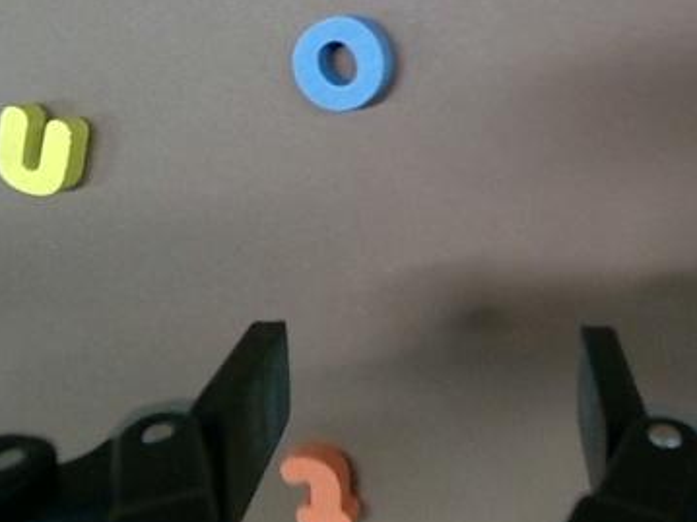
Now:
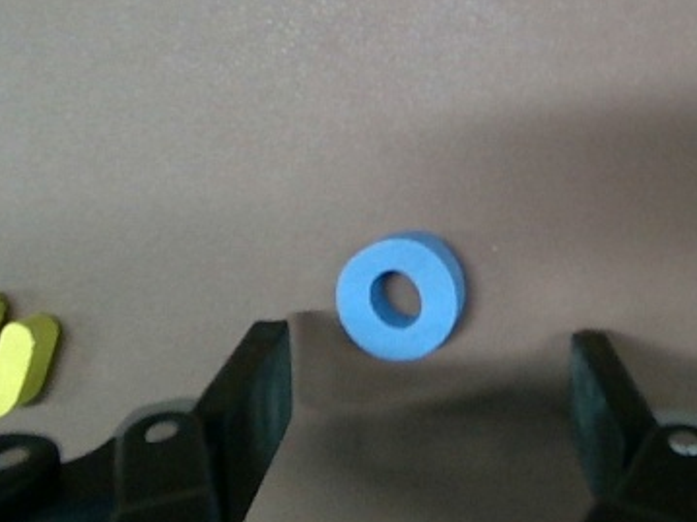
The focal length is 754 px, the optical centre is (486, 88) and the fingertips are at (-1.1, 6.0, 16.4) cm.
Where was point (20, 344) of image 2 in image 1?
[61, 134]
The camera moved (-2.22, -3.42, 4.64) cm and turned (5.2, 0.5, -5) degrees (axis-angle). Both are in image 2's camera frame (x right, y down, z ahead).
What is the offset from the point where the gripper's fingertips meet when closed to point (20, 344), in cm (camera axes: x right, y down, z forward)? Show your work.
Match in image 1: (61, 134)
Lens distortion: small
With the camera's turn undone = (61, 134) rotated by (-5.2, -0.5, 5) degrees = (44, 165)
Parallax in y = 165 - 344 = -179 px
Pixels from centre = 165 - 88 = 77 px
Depth = (focal length × move down - pixels from centre × move ahead) / parallax = (754 × (-3.42) - 77 × 4.64) / (-179) = (-2578.68 - 357.28) / (-179) = -2935.96 / (-179) = 16.4 cm
Right of the camera ≈ -10.3 cm
Down from the camera ≈ 5.6 cm
Offset = (right, down, depth) - fingertips = (-10.3, 5.6, 16.4) - (-1.1, 6.0, 16.4) = (-9.2, -0.4, 0.0) cm
Between the fingers? no
